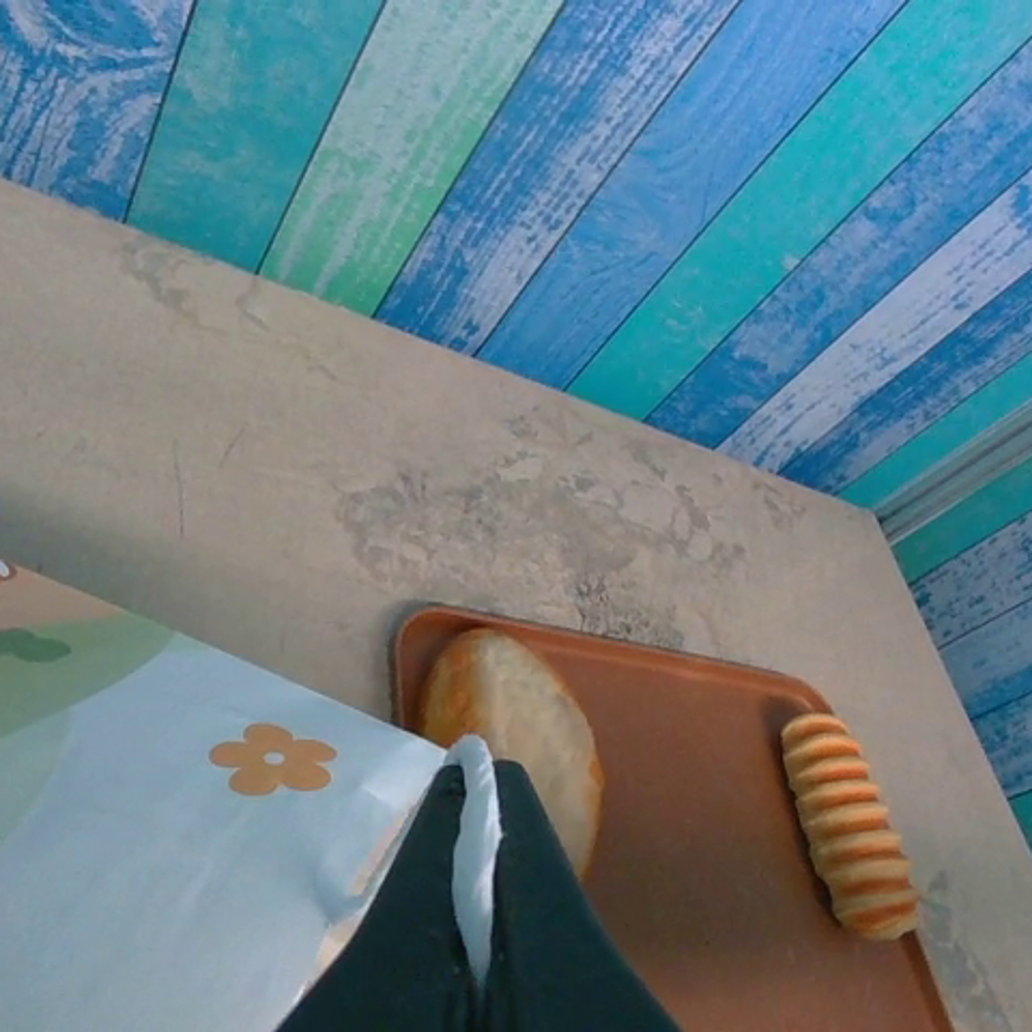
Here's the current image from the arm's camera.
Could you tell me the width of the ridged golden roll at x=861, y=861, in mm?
56 mm
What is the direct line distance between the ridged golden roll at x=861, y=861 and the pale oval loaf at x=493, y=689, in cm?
28.9 cm
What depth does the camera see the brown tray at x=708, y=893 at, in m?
0.491 m
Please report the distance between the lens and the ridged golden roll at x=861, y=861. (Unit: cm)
52.7 cm
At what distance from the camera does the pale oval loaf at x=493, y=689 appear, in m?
0.424 m
